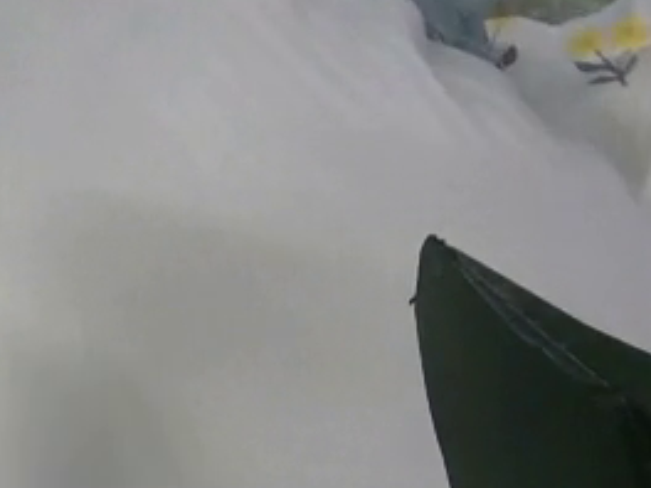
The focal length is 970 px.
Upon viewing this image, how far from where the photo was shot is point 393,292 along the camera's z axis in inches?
8.39

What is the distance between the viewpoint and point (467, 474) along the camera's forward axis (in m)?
0.130

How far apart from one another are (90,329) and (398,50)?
0.095 metres

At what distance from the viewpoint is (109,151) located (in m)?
0.207

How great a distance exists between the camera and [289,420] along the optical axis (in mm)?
207

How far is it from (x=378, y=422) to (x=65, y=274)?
72 millimetres

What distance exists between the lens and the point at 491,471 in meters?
0.121

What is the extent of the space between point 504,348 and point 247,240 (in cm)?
10.1

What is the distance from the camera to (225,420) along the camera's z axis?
0.674ft

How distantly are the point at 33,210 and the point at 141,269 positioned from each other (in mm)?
27

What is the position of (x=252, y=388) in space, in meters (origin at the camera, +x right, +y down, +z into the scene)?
(-0.016, 0.030, 0.206)

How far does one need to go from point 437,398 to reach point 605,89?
0.759 ft

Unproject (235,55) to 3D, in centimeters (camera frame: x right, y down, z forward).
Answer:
(-2.0, -4.2, 21.5)

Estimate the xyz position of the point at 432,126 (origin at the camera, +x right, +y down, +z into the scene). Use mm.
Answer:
(24, -27, 224)

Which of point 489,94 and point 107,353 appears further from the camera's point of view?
point 489,94

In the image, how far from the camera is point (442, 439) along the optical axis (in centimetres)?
14.2

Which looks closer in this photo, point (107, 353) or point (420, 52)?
point (107, 353)

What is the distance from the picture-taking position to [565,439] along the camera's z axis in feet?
0.324

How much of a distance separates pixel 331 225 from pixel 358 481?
5.3cm

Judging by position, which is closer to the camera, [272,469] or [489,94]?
[272,469]

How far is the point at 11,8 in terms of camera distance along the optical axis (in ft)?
0.689
